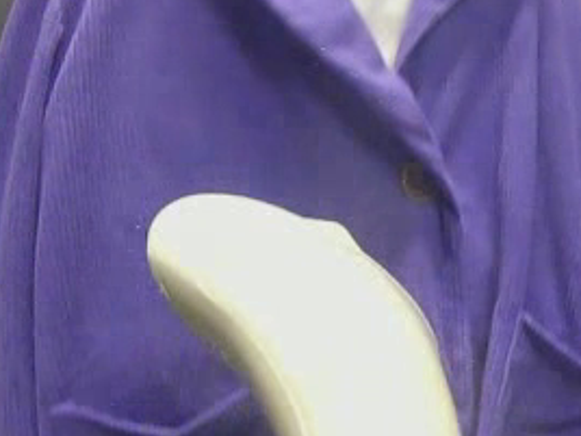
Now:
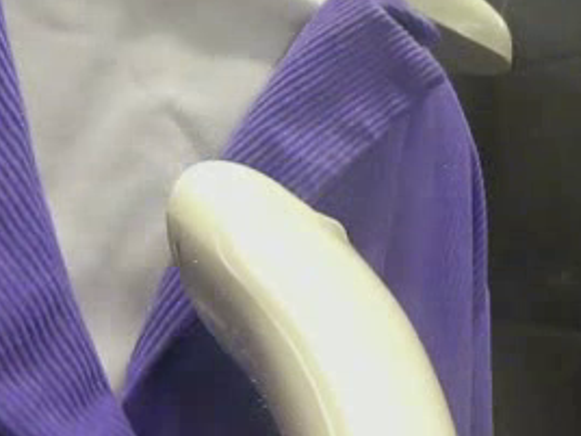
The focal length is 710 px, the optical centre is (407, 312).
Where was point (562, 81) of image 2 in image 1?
out of view
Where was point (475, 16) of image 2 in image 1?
out of view
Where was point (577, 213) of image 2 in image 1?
out of view
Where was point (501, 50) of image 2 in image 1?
out of view
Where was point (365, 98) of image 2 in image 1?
out of view
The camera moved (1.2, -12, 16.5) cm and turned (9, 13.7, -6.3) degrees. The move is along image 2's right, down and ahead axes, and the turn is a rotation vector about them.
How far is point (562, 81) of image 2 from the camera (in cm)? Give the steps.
Same point in image 1: out of view, so can't triangulate
Estimated depth ≈ 88.4 cm
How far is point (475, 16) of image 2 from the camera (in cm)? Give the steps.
Same point in image 1: out of view, so can't triangulate
Estimated depth ≈ 38.6 cm
